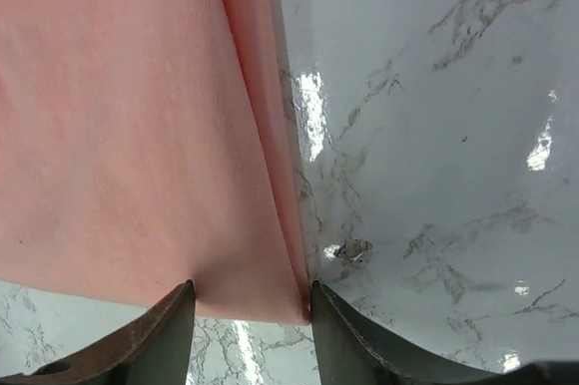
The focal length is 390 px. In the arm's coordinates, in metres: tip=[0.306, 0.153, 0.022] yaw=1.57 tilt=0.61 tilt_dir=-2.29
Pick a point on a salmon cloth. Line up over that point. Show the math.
Salmon cloth: at (116, 167)
Where the gripper would land: (252, 294)
Offset right in the image: about -0.057 m
Offset up in the image: about 0.043 m
Image right, in the arm's axes = (cos(yaw), sin(yaw)) = (cos(1.57), sin(1.57)) = (0.001, 1.000)
Image up, in the arm's axes = (-sin(yaw), cos(yaw)) = (-1.000, 0.001)
Move = offset right * image right + offset up * image up = -0.057 * (0.001, 1.000) + 0.043 * (-1.000, 0.001) = (-0.043, -0.057) m
Target = tip + move = (0.306, 0.153) + (-0.043, -0.057) = (0.263, 0.096) m
Length of the move = sqrt((-0.043)^2 + (-0.057)^2) = 0.071 m
Already lined up (within 0.02 m)? 0.071 >= 0.02, so no
